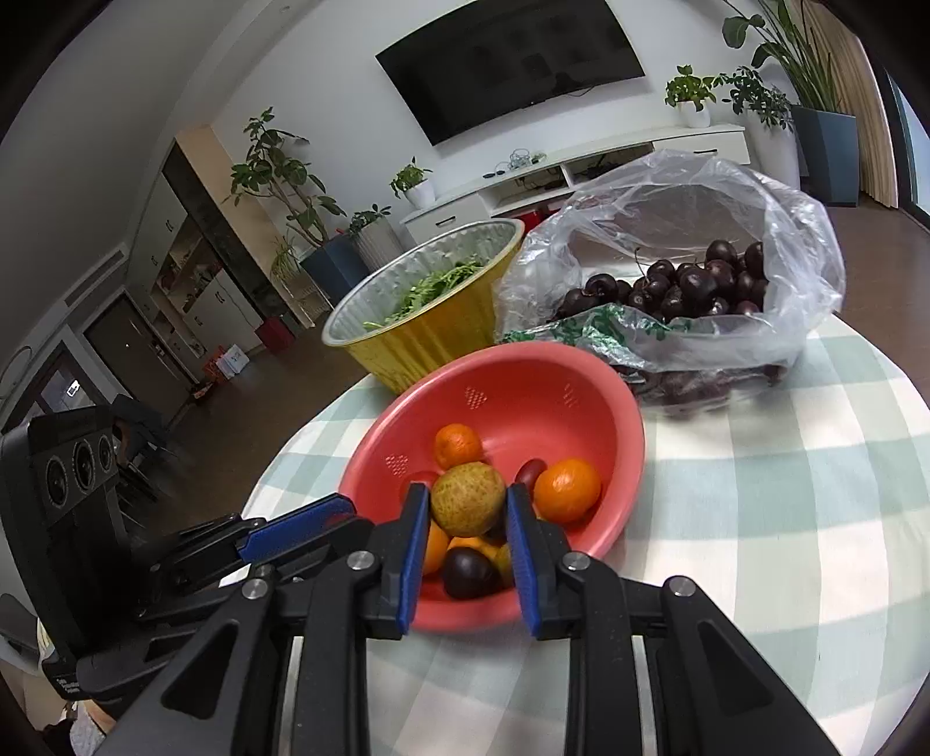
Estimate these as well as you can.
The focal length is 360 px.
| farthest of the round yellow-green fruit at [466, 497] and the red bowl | red bowl |
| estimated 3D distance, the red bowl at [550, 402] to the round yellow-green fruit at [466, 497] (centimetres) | 15 |
